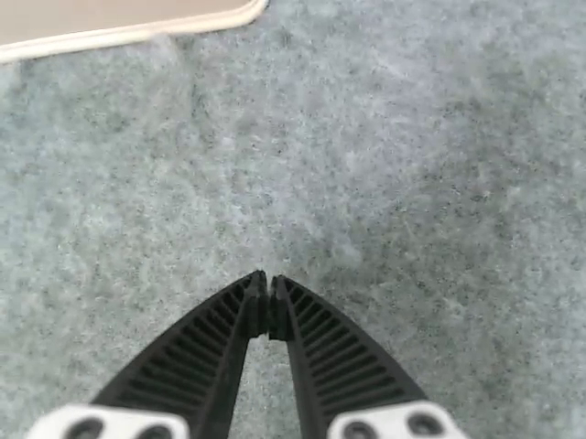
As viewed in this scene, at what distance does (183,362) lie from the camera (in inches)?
3.57

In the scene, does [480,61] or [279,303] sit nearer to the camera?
[279,303]

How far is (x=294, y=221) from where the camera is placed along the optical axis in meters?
0.168

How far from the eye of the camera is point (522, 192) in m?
0.165

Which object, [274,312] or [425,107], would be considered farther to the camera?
[425,107]

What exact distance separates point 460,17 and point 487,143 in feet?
0.183

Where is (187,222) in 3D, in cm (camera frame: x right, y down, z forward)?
(-4.1, 0.3, 17.0)

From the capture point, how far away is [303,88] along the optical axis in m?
0.177

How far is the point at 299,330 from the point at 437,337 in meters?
0.078

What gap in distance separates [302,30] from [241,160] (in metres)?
0.063

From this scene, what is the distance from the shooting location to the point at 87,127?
178 mm

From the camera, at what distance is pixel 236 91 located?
17.7 centimetres

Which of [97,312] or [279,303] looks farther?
[97,312]

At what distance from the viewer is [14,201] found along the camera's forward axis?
0.173 metres

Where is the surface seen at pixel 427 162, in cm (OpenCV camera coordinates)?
(5.6, -2.1, 16.9)

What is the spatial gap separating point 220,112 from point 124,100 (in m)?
0.042

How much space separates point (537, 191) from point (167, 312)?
0.504 ft

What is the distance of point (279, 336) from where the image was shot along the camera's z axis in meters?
0.118

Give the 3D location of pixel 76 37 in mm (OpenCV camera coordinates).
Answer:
(-93, -78, 184)

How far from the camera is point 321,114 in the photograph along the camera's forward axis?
0.573ft
